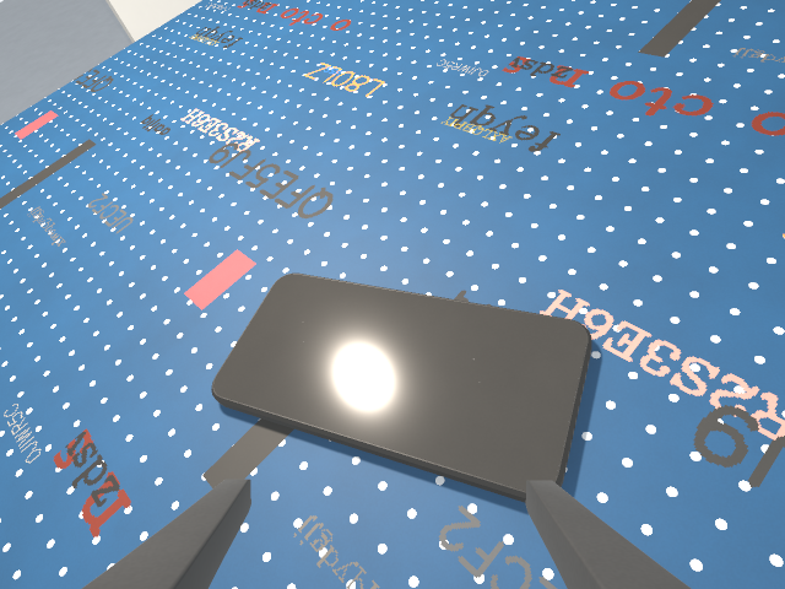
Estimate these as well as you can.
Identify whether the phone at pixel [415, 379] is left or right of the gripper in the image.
right
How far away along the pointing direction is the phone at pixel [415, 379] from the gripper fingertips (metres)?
about 0.102 m
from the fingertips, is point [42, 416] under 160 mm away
no
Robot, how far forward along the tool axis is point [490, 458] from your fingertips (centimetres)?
about 7.2 cm
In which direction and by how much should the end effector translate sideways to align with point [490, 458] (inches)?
1.4 in right
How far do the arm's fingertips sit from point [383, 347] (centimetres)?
about 11.7 cm
